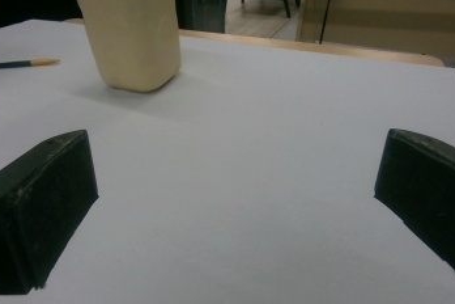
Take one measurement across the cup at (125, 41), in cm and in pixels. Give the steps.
Real size ≈ 9.8 cm
Opposite edges: (89, 41), (178, 41)
Size in the image = 178 - 89 = 89 px
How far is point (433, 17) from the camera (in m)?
1.243
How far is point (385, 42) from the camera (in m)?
1.375
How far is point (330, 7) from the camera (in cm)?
138.8
